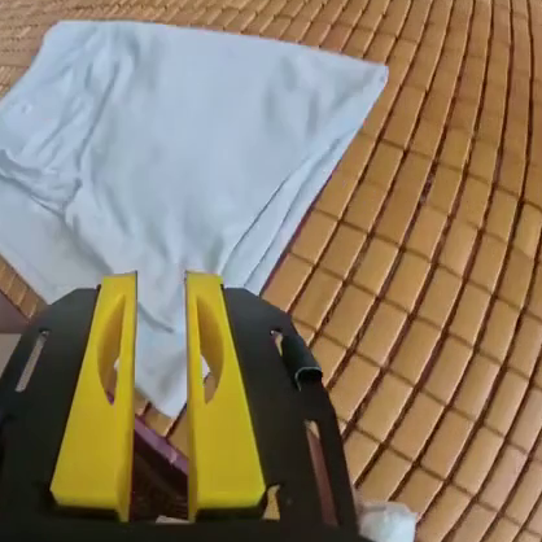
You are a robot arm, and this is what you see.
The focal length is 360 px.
Input: What is the depth value of point (454, 354)?
1: 8 inches
2: 14 inches
Output: 1
Input: What is the depth value of point (440, 122)?
1: 10 inches
2: 15 inches
3: 7 inches
4: 23 inches
Output: 1
Input: What is the depth value of point (266, 367)?
1: 6 inches
2: 9 inches
3: 2 inches
4: 3 inches
Output: 4
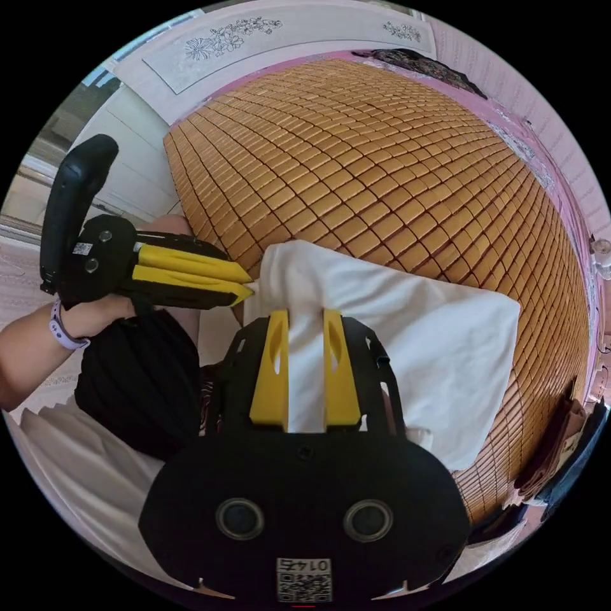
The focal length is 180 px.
Input: What is the depth value of point (357, 193)?
1: 2 inches
2: 3 inches
3: 7 inches
Output: 3
Input: What is the depth value of point (193, 202)?
1: 42 inches
2: 4 inches
3: 19 inches
4: 9 inches
Output: 4
Input: What is the depth value of point (389, 238)?
1: 33 inches
2: 3 inches
3: 7 inches
4: 15 inches
Output: 3
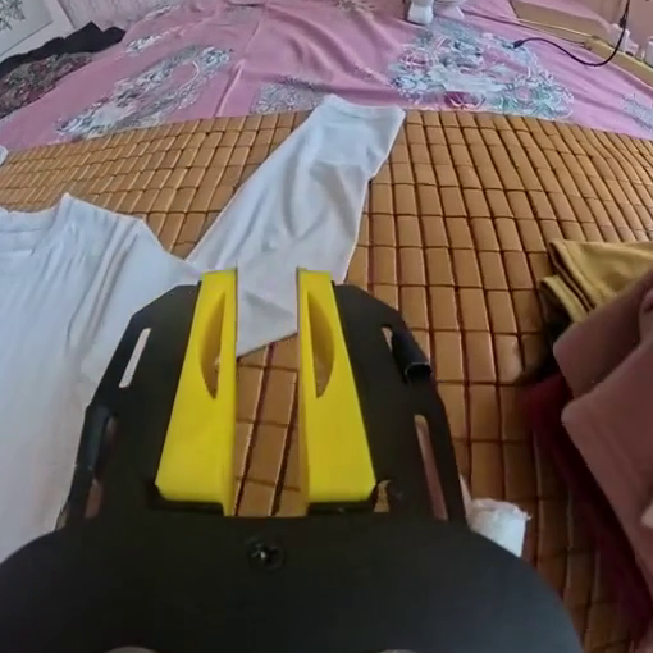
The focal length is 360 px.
Input: What is the depth value of point (337, 462)?
1: 4 inches
2: 3 inches
Output: 2
Input: What is the depth value of point (39, 339)?
1: 10 inches
2: 6 inches
Output: 1
Input: What is the depth value of point (465, 206)?
1: 12 inches
2: 18 inches
Output: 1
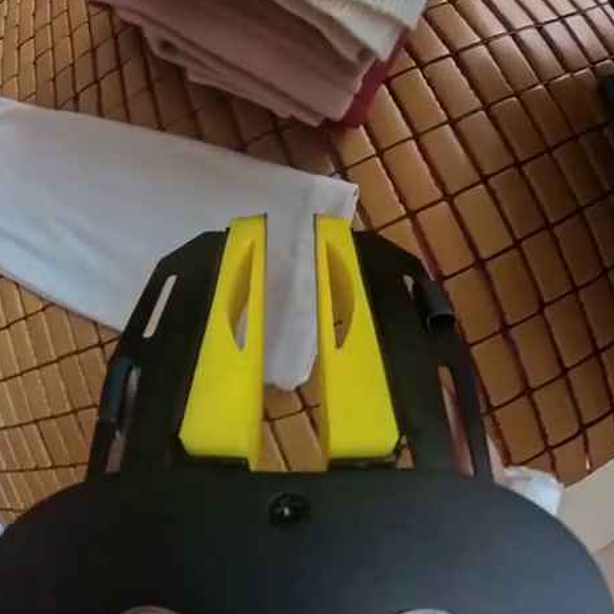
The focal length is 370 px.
Input: What is the depth value of point (287, 28)?
1: 4 inches
2: 6 inches
Output: 1
Input: What is the depth value of point (237, 356)?
1: 3 inches
2: 6 inches
Output: 1
Input: What is the depth value of point (151, 143)?
1: 36 inches
2: 17 inches
3: 8 inches
4: 4 inches
Output: 3
